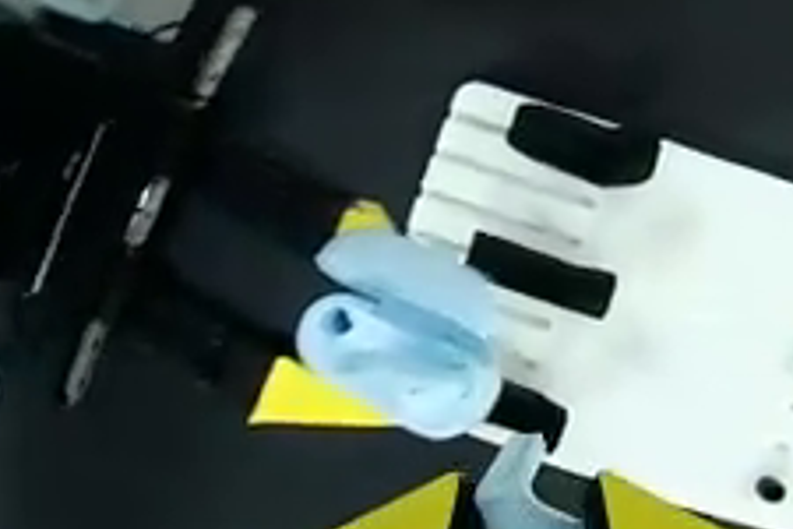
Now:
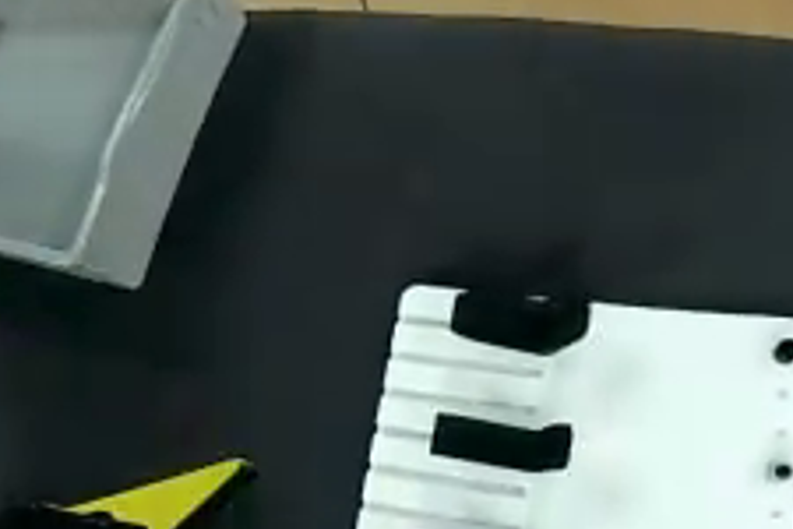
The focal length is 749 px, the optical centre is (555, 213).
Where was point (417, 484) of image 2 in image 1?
[441, 293]
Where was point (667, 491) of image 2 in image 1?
[696, 357]
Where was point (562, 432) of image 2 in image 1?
[605, 278]
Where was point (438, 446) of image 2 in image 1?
[472, 259]
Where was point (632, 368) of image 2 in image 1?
[689, 220]
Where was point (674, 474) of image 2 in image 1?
[707, 340]
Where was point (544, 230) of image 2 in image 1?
[622, 49]
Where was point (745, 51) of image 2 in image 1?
out of view
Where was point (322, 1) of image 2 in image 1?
out of view
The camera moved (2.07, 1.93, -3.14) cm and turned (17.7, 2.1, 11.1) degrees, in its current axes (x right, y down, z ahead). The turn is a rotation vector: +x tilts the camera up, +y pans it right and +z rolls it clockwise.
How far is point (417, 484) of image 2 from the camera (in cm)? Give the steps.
Same point in image 1: (441, 293)
Lens distortion: too large to triangulate
Depth by eye ≈ 34.0 cm
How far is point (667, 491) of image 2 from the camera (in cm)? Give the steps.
Same point in image 1: (696, 357)
Lens distortion: too large to triangulate
Depth by eye ≈ 33.0 cm
